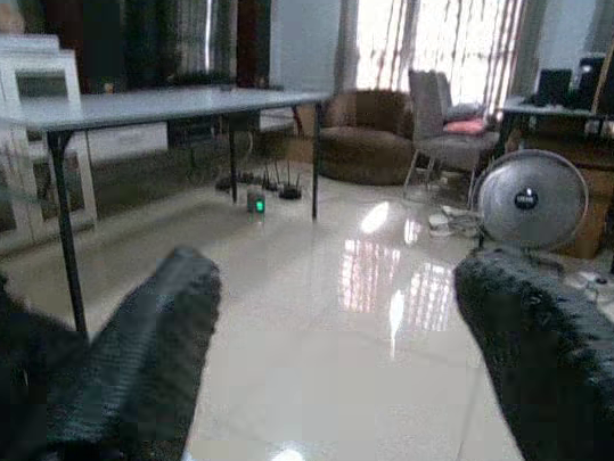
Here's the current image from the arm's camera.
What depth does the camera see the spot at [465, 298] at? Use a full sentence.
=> The camera is separated from the spot at [465, 298] by 10.4 cm.
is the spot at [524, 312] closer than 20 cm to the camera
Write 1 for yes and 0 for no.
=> 1
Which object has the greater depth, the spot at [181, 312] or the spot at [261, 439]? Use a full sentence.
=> Of the spot at [181, 312] and the spot at [261, 439], the one sitting further away is the spot at [261, 439].
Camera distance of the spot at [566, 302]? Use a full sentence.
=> The image puts the spot at [566, 302] at a depth of 7.3 cm.
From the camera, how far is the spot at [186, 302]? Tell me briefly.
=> The spot at [186, 302] is at a depth of 8.0 cm.
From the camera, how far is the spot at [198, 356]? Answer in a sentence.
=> The camera's distance to the spot at [198, 356] comes out to 8.1 cm.
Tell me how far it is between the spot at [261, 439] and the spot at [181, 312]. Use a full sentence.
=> The estimated distance from the spot at [181, 312] to the spot at [261, 439] is 109.2 cm.
